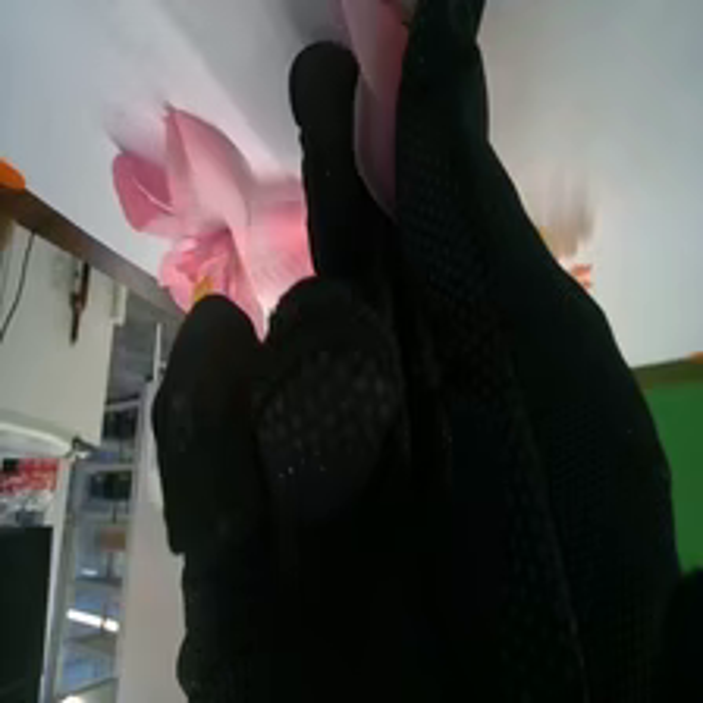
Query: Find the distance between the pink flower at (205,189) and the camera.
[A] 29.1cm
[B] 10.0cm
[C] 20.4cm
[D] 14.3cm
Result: [D]
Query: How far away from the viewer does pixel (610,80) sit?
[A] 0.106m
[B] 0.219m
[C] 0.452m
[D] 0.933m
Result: [A]
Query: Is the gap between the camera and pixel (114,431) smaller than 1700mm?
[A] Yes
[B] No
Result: [B]
